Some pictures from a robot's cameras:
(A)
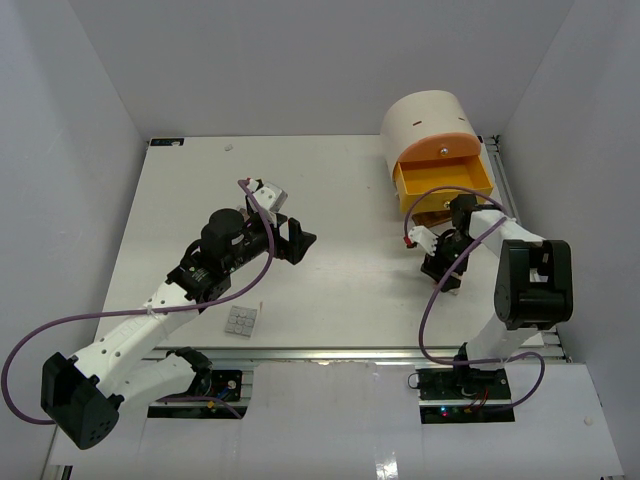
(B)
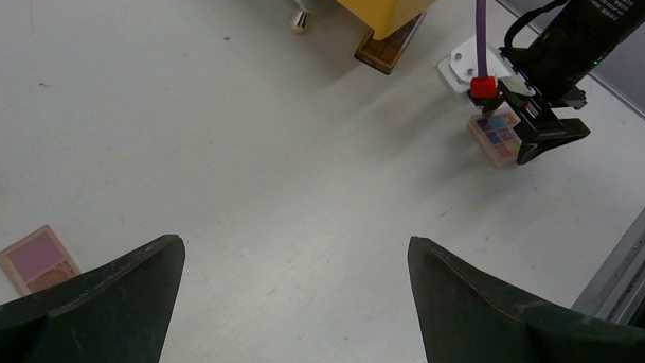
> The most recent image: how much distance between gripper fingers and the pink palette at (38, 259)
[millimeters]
around 306 millimetres
